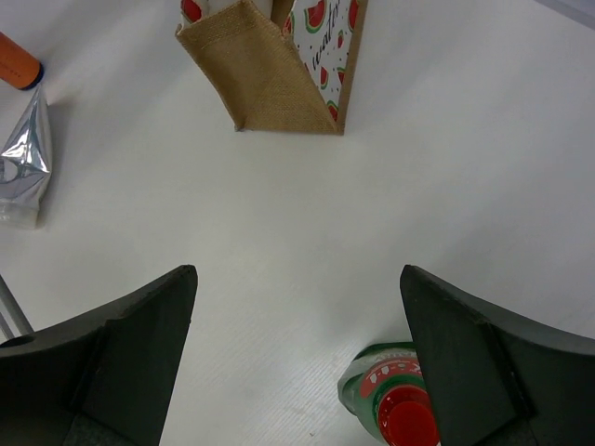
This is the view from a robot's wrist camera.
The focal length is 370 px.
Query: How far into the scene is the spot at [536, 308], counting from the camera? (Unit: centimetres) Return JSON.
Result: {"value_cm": 33.6}
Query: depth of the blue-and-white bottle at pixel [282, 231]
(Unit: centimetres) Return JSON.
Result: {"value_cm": null}
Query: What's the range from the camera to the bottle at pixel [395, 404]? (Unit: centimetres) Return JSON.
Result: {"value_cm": 17.2}
